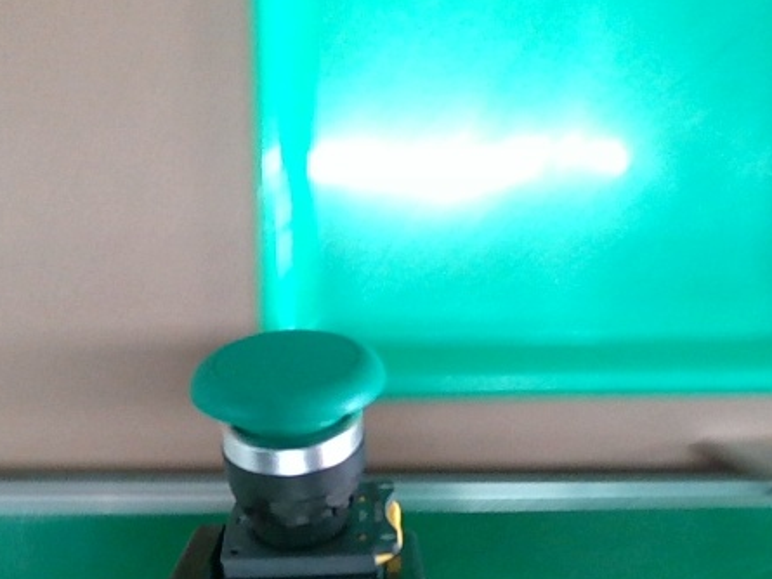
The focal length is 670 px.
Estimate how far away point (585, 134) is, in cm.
27.8
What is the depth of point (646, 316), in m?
0.28
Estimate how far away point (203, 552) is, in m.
0.14
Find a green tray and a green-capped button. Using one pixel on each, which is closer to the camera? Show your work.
Green tray: pixel (582, 149), depth: about 27.9 cm
Green-capped button: pixel (281, 387), depth: about 12.7 cm
Depths: 12.7 < 27.9
Answer: green-capped button
